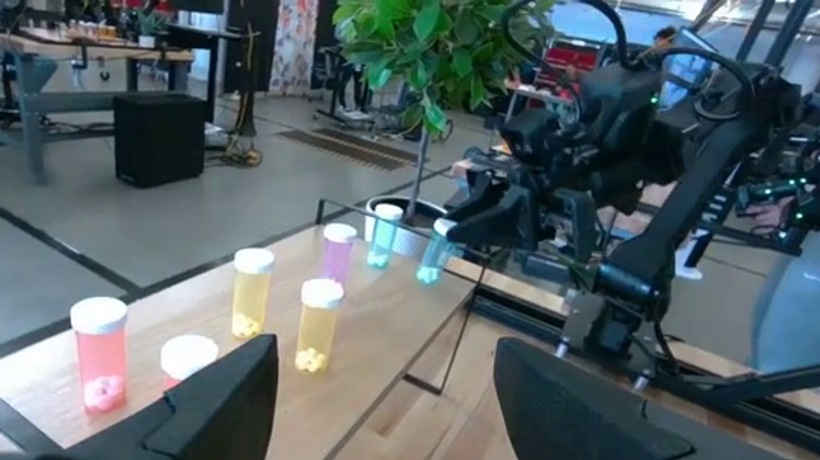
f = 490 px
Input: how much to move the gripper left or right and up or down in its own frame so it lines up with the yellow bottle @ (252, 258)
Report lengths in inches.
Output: left by 3.1 inches, then down by 1.9 inches
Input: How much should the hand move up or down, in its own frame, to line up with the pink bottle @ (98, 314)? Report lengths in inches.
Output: down by 1.9 inches
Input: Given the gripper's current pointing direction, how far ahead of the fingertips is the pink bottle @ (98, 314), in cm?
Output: 13.0 centimeters
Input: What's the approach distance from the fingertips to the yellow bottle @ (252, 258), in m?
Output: 0.222 meters
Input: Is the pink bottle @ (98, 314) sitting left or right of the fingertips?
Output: left
